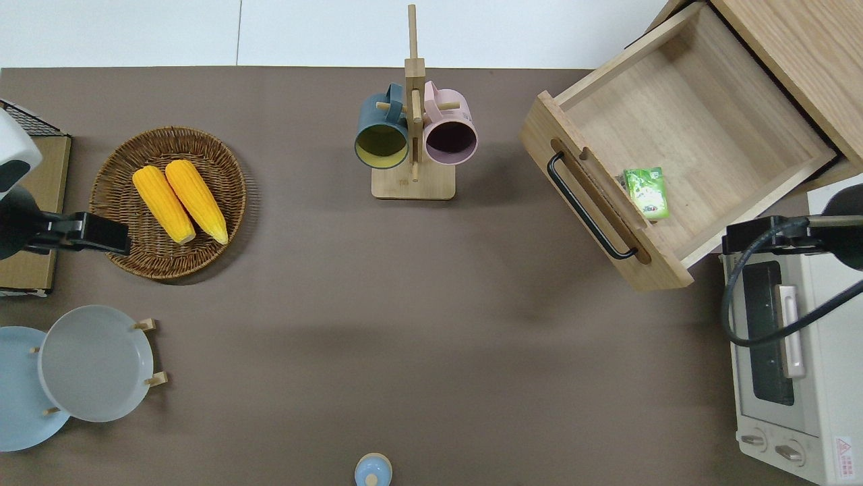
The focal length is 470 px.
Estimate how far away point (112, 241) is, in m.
0.47
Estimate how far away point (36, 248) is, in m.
0.44
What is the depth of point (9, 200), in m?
0.39
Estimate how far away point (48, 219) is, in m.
0.43
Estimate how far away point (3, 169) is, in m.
0.35
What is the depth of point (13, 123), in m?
0.36
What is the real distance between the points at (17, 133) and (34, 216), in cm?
8.9
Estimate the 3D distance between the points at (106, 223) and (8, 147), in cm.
12.1
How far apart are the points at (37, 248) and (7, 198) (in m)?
0.07
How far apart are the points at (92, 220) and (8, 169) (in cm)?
9.7
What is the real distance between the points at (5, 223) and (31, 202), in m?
0.04
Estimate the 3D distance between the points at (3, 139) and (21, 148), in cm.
1.3
